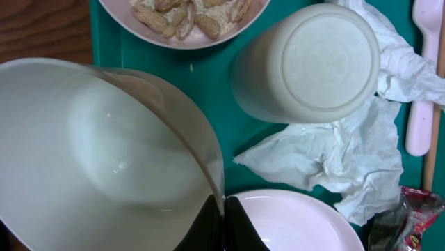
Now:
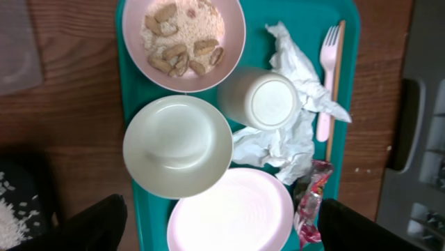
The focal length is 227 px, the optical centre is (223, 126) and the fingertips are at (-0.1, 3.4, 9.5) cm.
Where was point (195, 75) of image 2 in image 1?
[205, 39]
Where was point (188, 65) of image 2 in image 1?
[194, 21]
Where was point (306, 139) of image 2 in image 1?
[387, 147]
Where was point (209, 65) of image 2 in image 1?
[227, 23]
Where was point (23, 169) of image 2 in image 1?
out of view
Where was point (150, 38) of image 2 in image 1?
out of view
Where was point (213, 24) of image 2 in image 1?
out of view
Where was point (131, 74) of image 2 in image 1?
[106, 31]
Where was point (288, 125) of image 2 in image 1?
[355, 122]
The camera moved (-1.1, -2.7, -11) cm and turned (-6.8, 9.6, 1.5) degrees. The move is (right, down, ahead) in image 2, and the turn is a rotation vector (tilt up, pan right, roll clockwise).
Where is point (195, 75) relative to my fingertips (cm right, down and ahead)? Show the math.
Same point in image 1: (205, 39)
Lens distortion: small
Without the rotation = (205, 39) rotated by (6.8, -9.6, -1.5) degrees = (161, 4)
Shift in y = 4 - 75 = -71 px
Pixels from centre = 4 - 126 = -122 px
Depth = (focal length · move down - pixels from centre · move ahead) / shift = (227 · (-2.7) - (-122) · (-11)) / (-71) = (-612.9 - 1342) / (-71) = -1954.9 / (-71) = 27.5 cm
Right of the camera = (x - centre x) · depth / focal length = (195 - 223) · 27.5 / 227 = -3.4 cm
Down from the camera = (y - centre y) · depth / focal length = (75 - 126) · 27.5 / 227 = -6.2 cm
Offset = (right, down, depth) - fingertips = (-3.4, -6.2, 27.5) - (-0.1, 3.4, 9.5) = (-3.3, -9.6, 18.0) cm
Would closing now pinch that exact spot? no
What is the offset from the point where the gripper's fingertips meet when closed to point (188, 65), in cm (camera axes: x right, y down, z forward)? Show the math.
Same point in image 1: (194, 21)
Lens distortion: small
Without the rotation = (194, 21) rotated by (6.8, -9.6, -1.5) degrees = (147, -17)
Shift in y = -17 - 65 = -82 px
Pixels from centre = -17 - 126 = -143 px
Depth = (focal length · move down - pixels from centre · move ahead) / shift = (227 · (-2.7) - (-143) · (-11)) / (-82) = (-612.9 - 1573) / (-82) = -2185.9 / (-82) = 26.7 cm
Right of the camera = (x - centre x) · depth / focal length = (188 - 223) · 26.7 / 227 = -4.1 cm
Down from the camera = (y - centre y) · depth / focal length = (65 - 126) · 26.7 / 227 = -7.2 cm
Offset = (right, down, depth) - fingertips = (-4.1, -7.2, 26.7) - (-0.1, 3.4, 9.5) = (-4.0, -10.6, 17.2) cm
Would closing now pinch that exact spot? no
